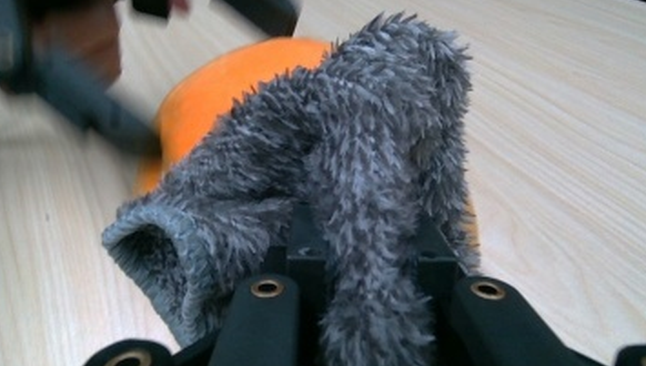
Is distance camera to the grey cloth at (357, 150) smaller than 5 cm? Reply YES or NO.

NO

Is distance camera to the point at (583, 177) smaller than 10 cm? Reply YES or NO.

NO

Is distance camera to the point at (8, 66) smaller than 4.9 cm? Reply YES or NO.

NO

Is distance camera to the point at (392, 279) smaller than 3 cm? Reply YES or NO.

NO

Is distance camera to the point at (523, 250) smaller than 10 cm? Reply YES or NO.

NO

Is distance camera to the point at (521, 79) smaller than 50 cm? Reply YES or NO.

YES

